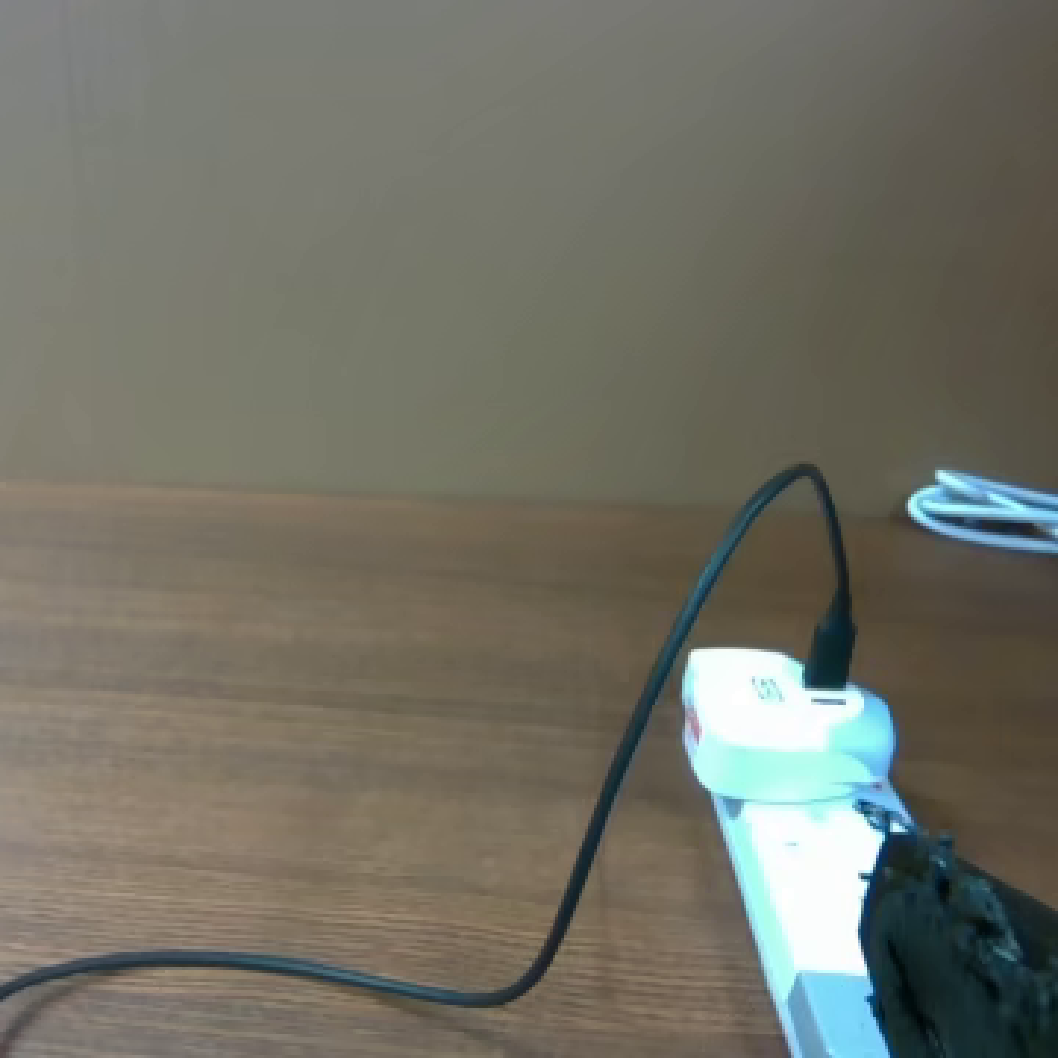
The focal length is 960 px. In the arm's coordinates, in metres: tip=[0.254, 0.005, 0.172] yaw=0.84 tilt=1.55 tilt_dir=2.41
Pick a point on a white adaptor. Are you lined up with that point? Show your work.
White adaptor: pixel (786, 739)
Going straight down, the gripper lands: below the picture
Offset right in the picture ~ 0.134 m
Offset up in the picture ~ 0.195 m
Picture right, in the arm's axes = (cos(yaw), sin(yaw)) = (cos(0.84), sin(0.84)) = (0.667, 0.745)
Picture up, in the arm's axes = (-sin(yaw), cos(yaw)) = (-0.745, 0.667)
Move = offset right * picture right + offset up * picture up = 0.134 * (0.667, 0.745) + 0.195 * (-0.745, 0.667) = (-0.056, 0.230) m
Target = tip + move = (0.254, 0.005) + (-0.056, 0.230) = (0.198, 0.235) m
Length of the move = sqrt((-0.056)**2 + 0.230**2) = 0.237 m
Lined up (within 0.02 m)? 0.237 >= 0.02, so no
